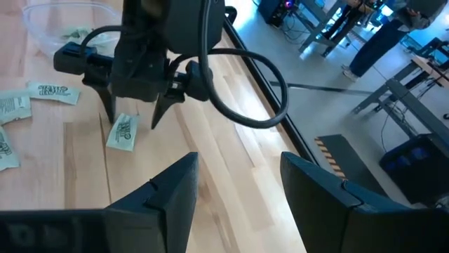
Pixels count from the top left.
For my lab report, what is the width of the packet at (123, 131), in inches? roughly 1.3 inches
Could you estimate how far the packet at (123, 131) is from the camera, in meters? It's 0.323 meters away.
